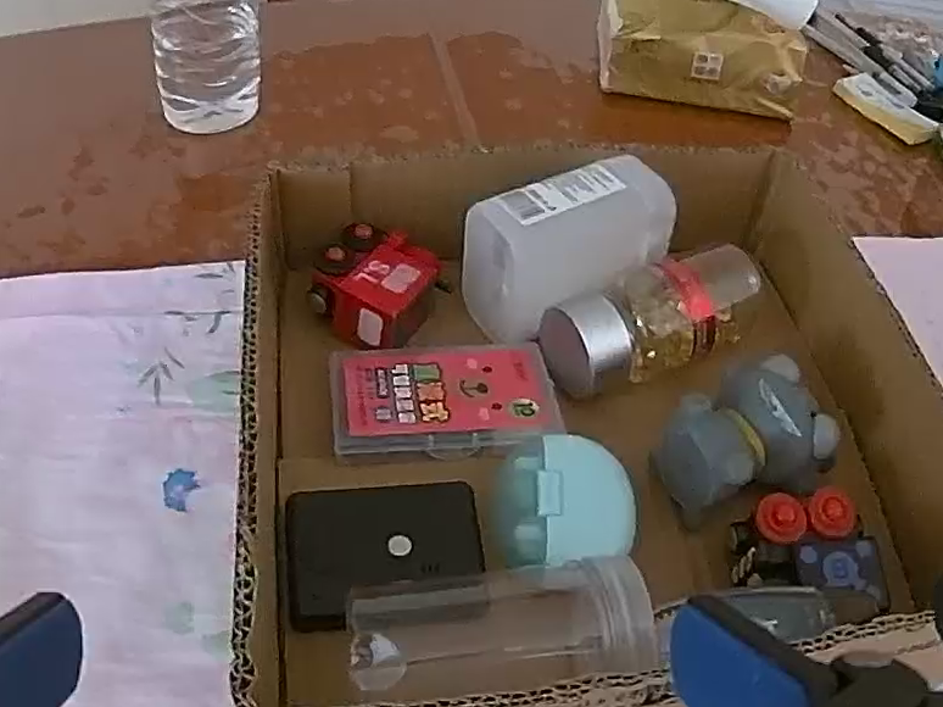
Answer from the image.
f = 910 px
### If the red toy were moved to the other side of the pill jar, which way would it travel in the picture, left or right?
Right.

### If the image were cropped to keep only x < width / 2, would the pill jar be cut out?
Yes.

